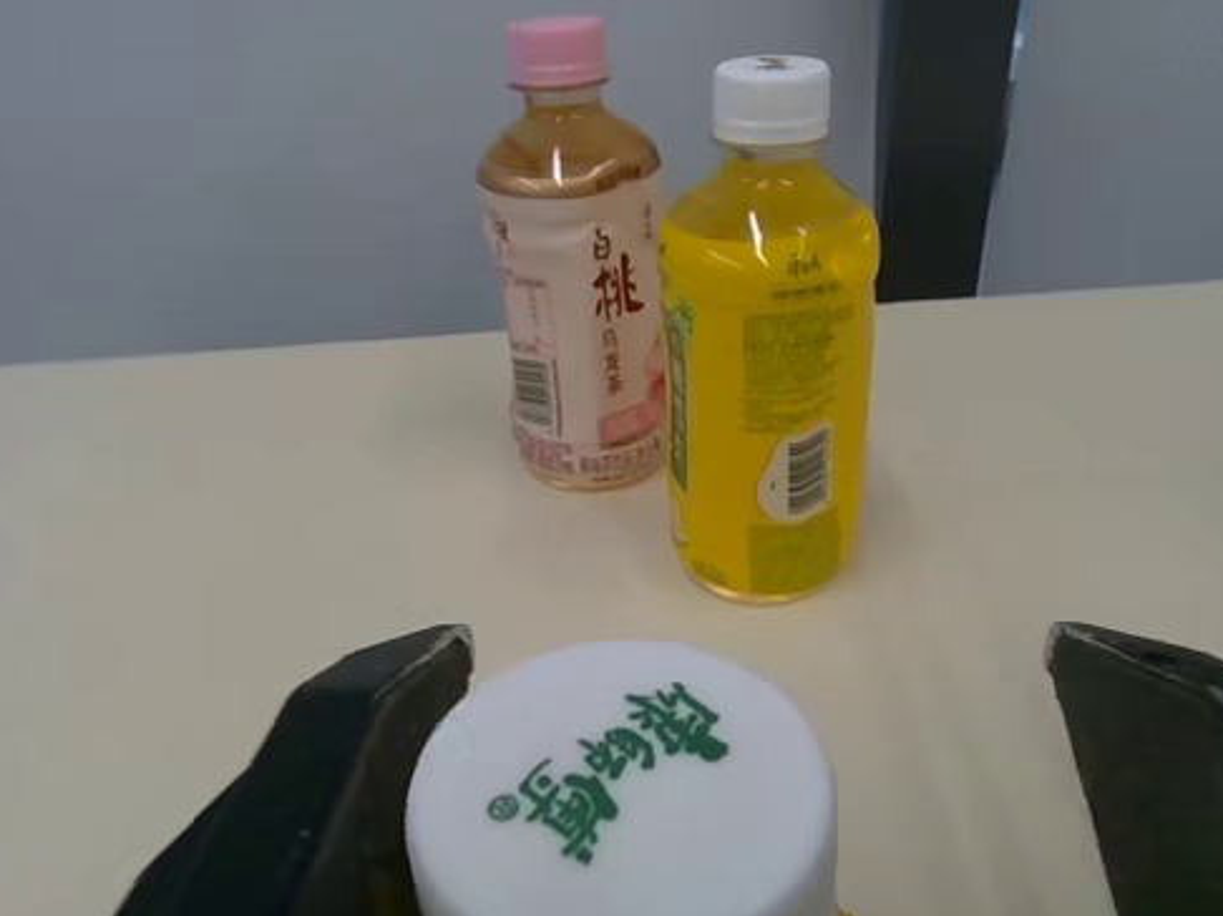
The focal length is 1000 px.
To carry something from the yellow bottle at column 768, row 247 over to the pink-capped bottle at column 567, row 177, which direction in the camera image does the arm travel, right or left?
left
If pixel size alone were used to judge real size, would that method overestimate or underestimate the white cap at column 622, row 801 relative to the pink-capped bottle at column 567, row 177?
overestimate
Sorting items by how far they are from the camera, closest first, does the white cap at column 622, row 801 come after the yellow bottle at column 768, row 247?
no
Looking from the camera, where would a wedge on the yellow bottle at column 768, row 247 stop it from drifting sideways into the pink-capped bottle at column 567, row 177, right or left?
left
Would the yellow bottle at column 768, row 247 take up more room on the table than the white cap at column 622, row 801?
yes
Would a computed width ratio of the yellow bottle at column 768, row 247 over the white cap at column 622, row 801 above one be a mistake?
no
